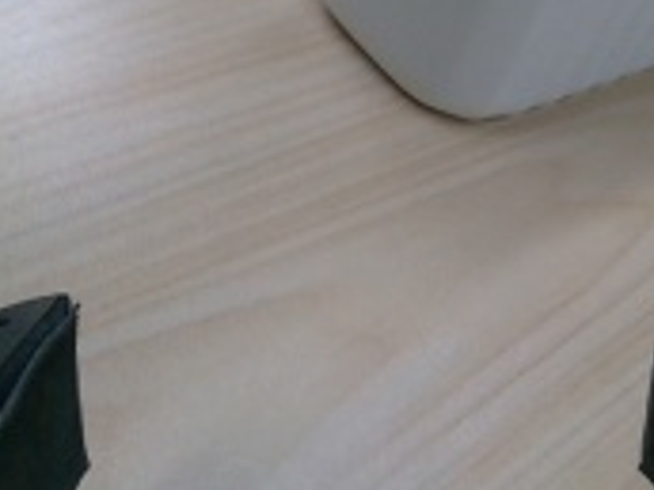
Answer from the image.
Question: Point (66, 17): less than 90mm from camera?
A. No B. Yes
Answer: A

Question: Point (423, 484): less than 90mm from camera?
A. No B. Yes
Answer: A

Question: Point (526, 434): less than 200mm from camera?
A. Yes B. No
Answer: A

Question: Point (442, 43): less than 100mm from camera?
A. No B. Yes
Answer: A

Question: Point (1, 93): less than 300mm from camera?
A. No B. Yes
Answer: B

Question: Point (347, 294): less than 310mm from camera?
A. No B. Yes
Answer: B

